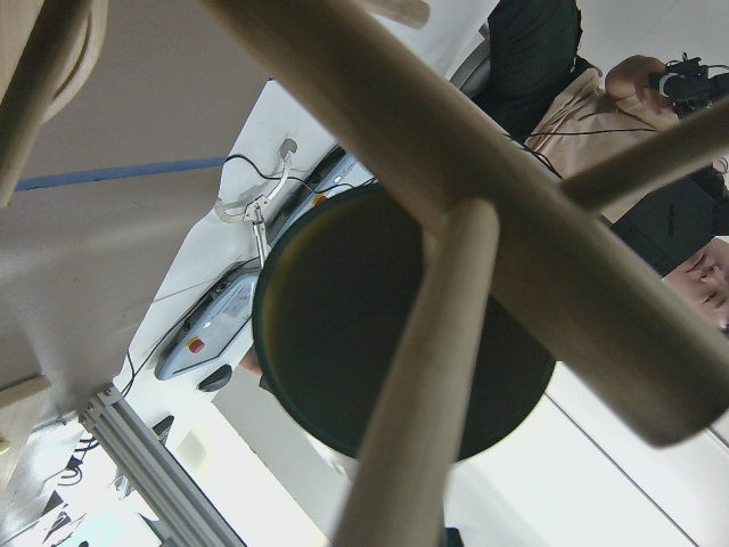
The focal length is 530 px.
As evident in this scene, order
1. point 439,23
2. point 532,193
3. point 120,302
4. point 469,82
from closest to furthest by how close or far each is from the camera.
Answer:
point 532,193 → point 120,302 → point 439,23 → point 469,82

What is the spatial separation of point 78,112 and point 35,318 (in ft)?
0.71

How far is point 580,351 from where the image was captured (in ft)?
0.32

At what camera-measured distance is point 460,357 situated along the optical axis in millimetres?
67

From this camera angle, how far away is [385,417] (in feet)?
0.19

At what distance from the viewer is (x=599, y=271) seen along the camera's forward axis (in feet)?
0.31

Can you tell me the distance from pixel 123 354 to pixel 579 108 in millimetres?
1212

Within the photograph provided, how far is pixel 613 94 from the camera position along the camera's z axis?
1.32 meters

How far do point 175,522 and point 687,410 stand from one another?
66.6 centimetres

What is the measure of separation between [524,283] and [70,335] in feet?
1.73

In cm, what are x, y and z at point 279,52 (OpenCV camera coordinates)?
(-1.8, -4.6, 11.0)

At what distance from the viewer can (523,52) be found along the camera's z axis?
1.20m

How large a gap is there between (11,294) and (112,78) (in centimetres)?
19.6

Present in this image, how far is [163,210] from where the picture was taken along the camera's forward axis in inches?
18.52

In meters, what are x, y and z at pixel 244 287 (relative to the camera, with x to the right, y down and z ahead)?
(-0.232, 0.021, 1.017)

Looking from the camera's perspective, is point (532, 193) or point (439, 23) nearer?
point (532, 193)

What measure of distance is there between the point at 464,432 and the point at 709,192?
0.87m

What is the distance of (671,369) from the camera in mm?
90

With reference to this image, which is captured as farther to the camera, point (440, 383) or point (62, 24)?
point (62, 24)

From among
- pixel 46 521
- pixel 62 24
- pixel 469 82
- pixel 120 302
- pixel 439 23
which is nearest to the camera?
pixel 62 24

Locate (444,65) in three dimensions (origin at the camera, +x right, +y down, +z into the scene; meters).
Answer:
(0.153, -0.405, 1.018)

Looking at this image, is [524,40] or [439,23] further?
[524,40]

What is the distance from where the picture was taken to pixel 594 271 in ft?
0.31
